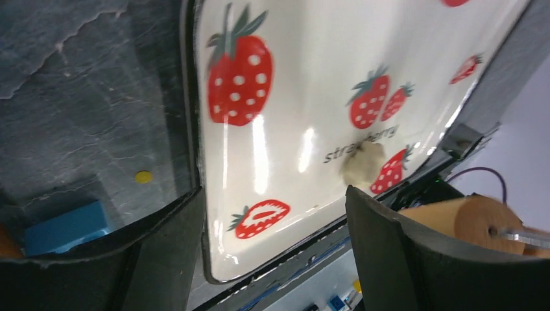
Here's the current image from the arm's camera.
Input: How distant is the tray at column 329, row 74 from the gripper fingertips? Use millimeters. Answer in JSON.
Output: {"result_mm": 89}
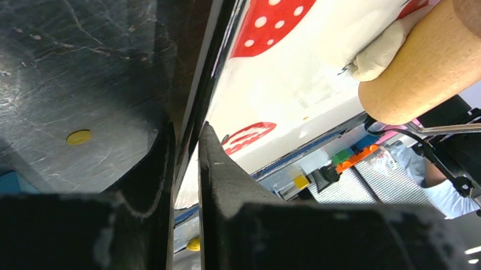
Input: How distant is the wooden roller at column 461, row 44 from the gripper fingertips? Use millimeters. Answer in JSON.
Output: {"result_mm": 130}
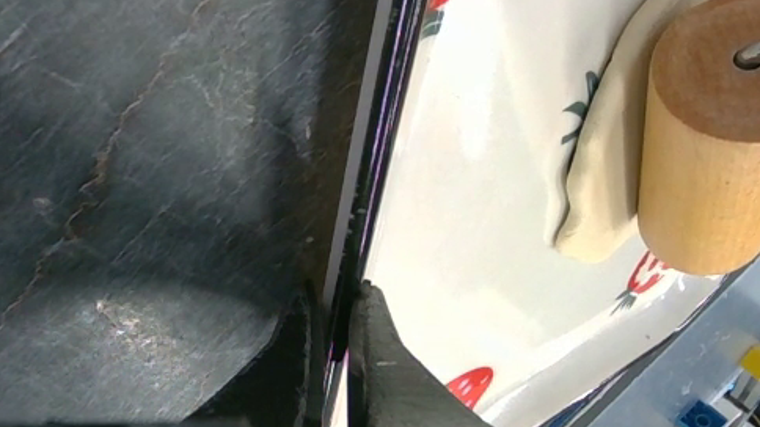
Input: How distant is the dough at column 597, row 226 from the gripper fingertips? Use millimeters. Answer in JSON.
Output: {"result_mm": 104}
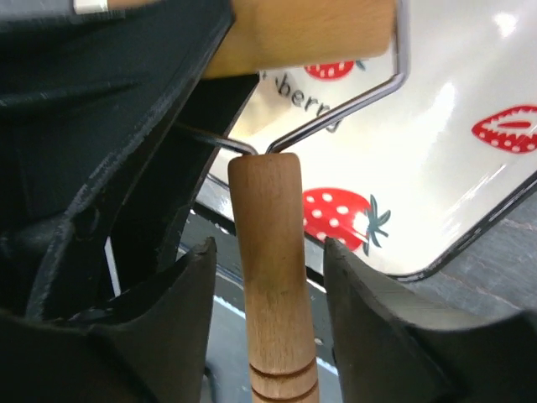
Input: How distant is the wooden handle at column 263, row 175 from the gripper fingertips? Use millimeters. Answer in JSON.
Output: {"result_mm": 33}
